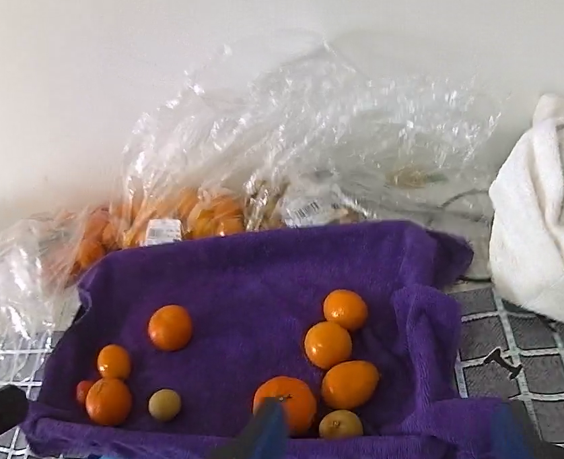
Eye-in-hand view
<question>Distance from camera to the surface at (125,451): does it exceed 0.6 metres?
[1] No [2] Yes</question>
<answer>1</answer>
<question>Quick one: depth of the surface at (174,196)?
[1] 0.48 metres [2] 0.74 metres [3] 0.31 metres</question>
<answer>1</answer>
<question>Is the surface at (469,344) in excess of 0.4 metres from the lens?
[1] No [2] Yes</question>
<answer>1</answer>
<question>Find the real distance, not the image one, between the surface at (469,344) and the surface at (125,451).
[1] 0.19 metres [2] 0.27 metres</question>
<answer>2</answer>
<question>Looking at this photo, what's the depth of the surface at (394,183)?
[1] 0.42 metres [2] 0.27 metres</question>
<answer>1</answer>
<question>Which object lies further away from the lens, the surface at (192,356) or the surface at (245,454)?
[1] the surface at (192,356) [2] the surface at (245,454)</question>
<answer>1</answer>
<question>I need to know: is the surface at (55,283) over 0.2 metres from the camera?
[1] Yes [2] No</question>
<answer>1</answer>
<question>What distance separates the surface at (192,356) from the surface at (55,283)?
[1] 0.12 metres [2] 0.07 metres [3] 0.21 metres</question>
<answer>3</answer>
